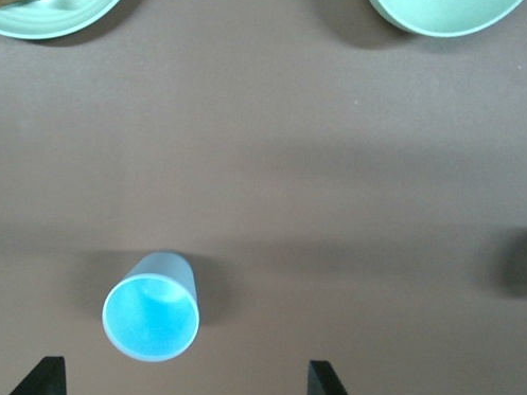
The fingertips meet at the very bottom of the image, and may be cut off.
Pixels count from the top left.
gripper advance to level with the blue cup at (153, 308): 23.5 centimetres
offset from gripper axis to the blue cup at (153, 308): left by 4.9 centimetres, then down by 3.8 centimetres
